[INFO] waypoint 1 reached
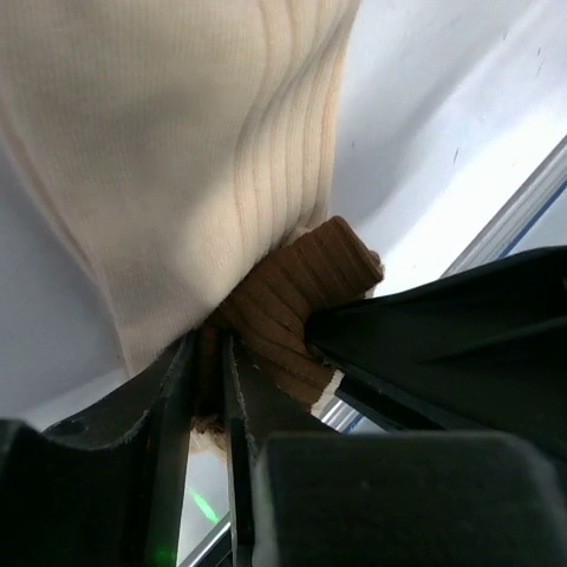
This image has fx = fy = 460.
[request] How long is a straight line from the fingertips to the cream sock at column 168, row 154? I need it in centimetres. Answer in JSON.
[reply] {"value_cm": 7.0}
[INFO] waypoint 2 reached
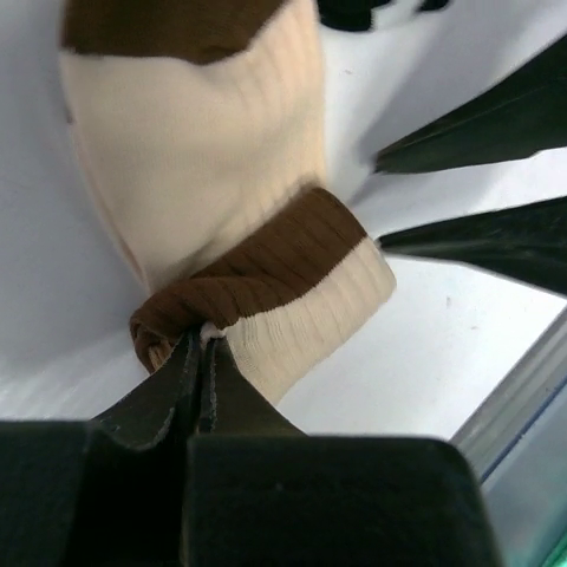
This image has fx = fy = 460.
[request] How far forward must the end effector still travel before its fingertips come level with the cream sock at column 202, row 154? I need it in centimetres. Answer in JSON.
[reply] {"value_cm": 3.1}
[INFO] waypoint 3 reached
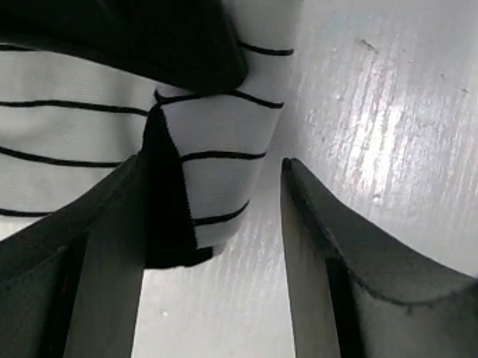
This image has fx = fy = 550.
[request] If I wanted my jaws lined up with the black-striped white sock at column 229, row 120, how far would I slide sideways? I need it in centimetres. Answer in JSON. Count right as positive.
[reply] {"right_cm": 0.3}
